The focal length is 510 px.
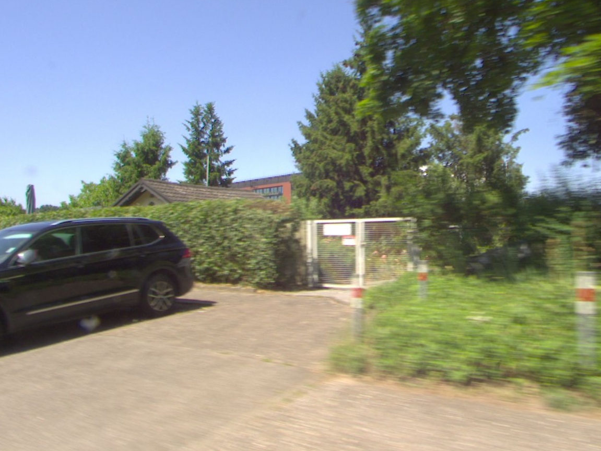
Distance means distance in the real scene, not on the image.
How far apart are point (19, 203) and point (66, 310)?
41.3 metres

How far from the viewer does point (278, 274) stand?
1121 cm

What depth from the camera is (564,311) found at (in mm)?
4483

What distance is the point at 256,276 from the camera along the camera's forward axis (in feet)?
38.4

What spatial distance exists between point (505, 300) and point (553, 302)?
2.92 ft

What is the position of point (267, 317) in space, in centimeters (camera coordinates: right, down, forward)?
(-50, 135, 779)

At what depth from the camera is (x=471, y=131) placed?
1234cm

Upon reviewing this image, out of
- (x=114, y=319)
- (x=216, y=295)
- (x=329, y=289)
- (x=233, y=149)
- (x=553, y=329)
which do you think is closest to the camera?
(x=553, y=329)

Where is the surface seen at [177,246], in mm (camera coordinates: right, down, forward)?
(-2141, 370, 9226)

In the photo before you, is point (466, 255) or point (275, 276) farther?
point (275, 276)

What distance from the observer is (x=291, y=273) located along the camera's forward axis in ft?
37.9

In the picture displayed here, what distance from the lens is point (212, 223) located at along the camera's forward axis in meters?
12.1

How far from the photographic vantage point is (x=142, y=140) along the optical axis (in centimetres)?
4506

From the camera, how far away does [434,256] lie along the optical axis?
30.7ft

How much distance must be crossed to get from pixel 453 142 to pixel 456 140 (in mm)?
625

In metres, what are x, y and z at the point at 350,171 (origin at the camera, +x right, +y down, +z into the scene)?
(2.53, -2.57, 25.61)

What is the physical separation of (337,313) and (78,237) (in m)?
4.03

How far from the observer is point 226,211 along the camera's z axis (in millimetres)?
11875

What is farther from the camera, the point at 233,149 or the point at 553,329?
the point at 233,149

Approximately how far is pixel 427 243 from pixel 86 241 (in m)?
5.91

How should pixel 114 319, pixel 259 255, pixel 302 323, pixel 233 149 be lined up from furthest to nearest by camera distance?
pixel 233 149 > pixel 259 255 > pixel 114 319 > pixel 302 323

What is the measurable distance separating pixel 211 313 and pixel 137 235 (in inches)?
69.5
